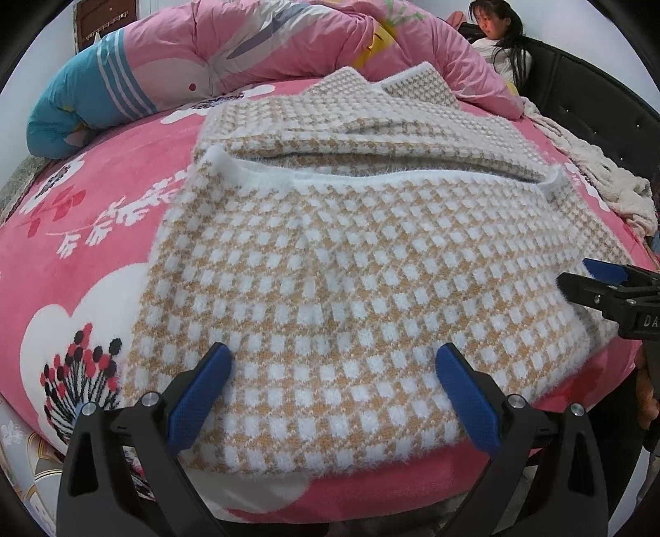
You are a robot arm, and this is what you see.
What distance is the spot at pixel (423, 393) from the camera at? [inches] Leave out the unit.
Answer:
4
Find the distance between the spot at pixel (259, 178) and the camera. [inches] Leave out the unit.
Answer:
6
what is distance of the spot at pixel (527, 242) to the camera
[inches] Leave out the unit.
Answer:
5
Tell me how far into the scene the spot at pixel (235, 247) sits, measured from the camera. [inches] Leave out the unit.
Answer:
5
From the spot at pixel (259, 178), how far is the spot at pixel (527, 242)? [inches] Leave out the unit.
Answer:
7
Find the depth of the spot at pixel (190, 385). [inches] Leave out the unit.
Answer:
3
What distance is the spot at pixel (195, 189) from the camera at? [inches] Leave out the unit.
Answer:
5
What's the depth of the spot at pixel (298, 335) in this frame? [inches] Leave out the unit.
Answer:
4
